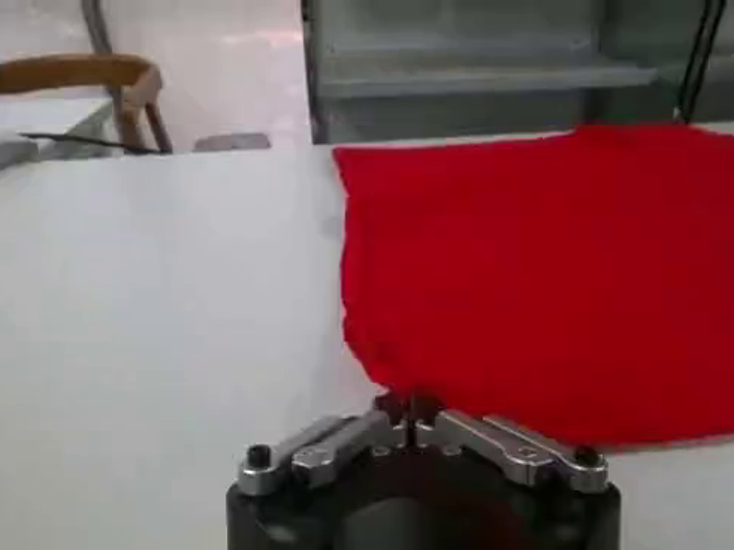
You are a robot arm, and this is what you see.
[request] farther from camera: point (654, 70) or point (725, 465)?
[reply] Point (654, 70)
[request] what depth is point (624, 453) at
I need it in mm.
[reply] Approx. 225 mm
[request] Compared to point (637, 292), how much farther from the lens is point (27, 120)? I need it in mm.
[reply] Approx. 452 mm
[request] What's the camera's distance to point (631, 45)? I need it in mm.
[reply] Approx. 1421 mm
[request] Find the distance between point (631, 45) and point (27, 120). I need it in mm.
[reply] Approx. 1514 mm
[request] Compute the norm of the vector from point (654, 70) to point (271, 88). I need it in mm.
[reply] Approx. 1202 mm
